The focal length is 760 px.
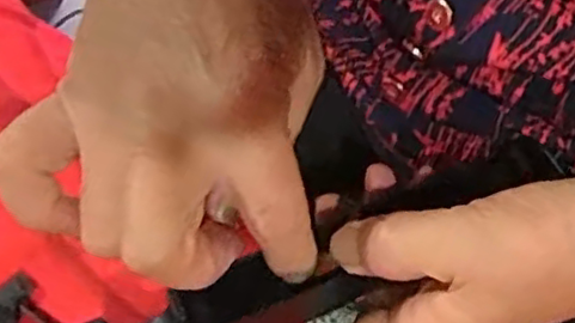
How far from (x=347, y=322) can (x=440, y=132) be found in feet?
0.332

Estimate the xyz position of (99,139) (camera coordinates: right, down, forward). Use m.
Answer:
(-0.055, -0.006, 0.244)

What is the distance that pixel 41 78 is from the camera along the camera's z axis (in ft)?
1.271

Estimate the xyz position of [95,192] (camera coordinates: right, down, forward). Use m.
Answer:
(-0.057, 0.010, 0.244)

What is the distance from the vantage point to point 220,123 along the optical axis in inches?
9.07

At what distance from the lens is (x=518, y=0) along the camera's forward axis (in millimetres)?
267

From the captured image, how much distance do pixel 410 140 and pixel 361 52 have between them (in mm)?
47

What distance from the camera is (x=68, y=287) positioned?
34.0 cm

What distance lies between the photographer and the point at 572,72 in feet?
0.830

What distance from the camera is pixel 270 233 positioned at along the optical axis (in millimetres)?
250

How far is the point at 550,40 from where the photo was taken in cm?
25.7

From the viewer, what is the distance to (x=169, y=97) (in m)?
0.233

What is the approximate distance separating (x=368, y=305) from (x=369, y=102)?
0.356ft

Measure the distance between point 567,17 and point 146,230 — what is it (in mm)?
154

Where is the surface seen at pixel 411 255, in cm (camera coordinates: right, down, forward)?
(4.2, 3.2, 25.5)

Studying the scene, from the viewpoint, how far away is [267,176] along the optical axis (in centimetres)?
24.0
